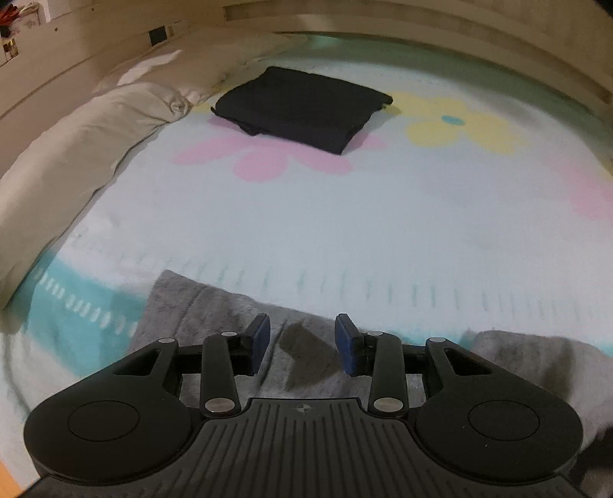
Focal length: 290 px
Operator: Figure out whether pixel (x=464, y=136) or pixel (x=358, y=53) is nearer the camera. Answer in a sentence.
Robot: Pixel (x=464, y=136) is closer.
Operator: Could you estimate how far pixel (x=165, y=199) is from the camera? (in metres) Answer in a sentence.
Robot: Pixel (x=165, y=199) sits about 0.331 m away.
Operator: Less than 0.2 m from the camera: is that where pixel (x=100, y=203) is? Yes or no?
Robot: no
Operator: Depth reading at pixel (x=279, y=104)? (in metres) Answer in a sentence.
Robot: It's roughly 0.416 m from the lens.
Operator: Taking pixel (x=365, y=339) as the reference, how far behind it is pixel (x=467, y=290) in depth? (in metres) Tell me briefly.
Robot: Around 0.144 m deeper.
